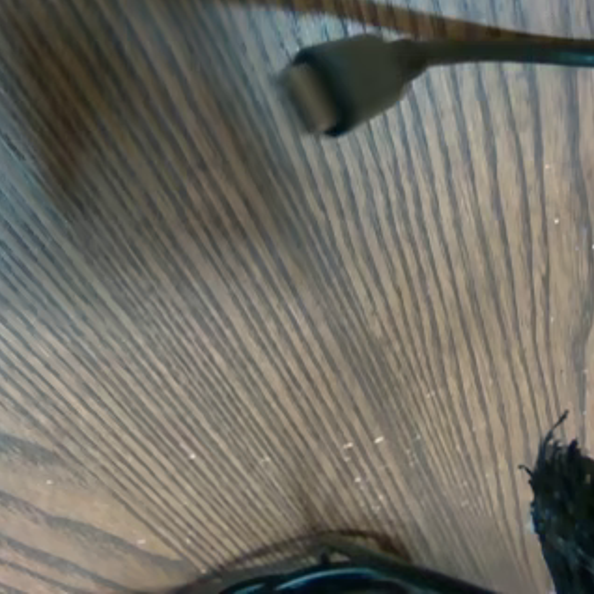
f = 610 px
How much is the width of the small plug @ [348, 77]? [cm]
1.7 centimeters.

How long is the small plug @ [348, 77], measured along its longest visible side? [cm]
2.8 centimeters.

